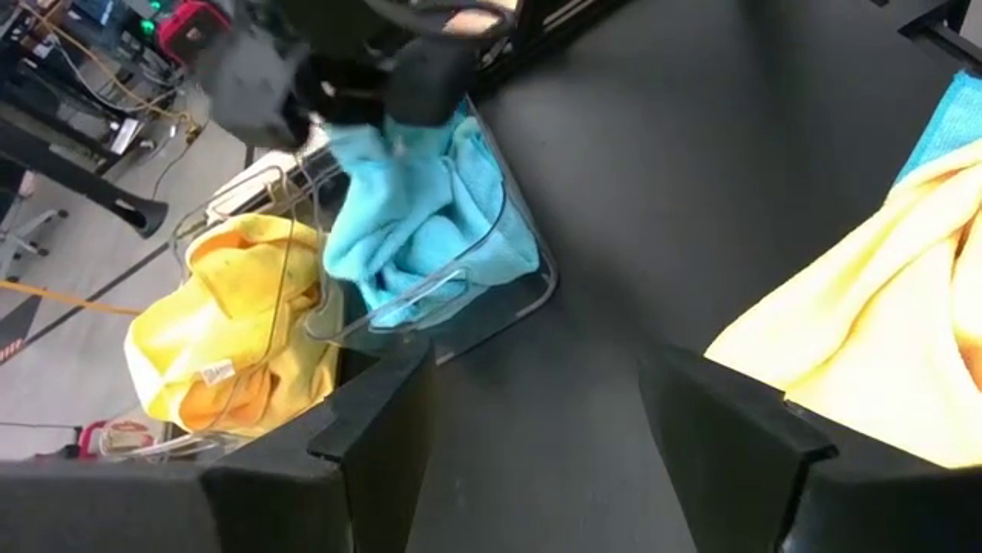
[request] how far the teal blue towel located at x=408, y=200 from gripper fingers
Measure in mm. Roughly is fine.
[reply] 257
